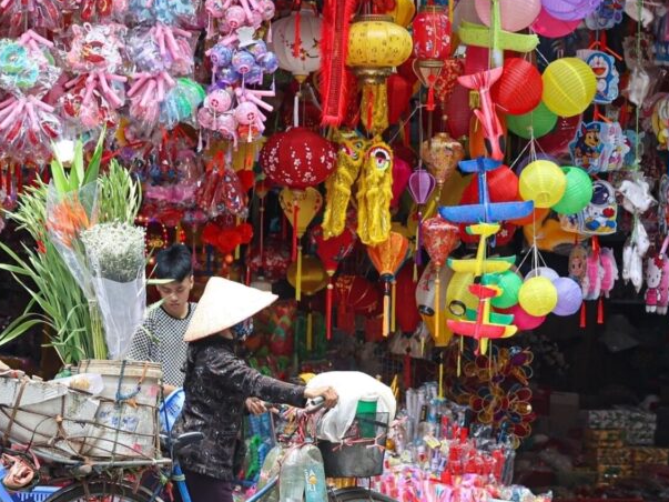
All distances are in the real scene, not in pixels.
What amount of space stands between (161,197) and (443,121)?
176cm

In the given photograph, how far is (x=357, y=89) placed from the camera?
9586 millimetres

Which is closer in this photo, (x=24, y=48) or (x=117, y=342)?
(x=117, y=342)

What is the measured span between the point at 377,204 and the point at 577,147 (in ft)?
4.59

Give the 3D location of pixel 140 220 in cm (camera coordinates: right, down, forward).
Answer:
(-103, -16, 939)

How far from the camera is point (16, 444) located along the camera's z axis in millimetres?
6371

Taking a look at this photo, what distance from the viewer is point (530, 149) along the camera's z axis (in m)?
10.0

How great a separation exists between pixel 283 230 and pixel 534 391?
321cm

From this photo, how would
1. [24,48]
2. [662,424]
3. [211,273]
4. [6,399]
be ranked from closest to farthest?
[6,399]
[24,48]
[211,273]
[662,424]

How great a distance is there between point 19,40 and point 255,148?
1583 millimetres

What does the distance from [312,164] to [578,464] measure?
13.1ft

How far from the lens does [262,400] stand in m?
6.93

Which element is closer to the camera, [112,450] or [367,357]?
[112,450]

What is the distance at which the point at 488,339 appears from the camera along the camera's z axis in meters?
10.1

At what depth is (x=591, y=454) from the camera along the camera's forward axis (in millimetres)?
12396

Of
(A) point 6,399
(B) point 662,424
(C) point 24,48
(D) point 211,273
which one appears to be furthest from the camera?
(B) point 662,424

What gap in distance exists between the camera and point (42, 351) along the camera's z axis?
11.3 metres

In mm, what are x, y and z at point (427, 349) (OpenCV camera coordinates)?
(565, 596, 10752)

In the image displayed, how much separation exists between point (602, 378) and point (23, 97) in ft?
22.2

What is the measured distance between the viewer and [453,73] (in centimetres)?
962

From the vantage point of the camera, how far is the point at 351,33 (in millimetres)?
9250

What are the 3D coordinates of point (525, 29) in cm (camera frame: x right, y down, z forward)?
(111, -129, 1033)

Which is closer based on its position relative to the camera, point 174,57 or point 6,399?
point 6,399
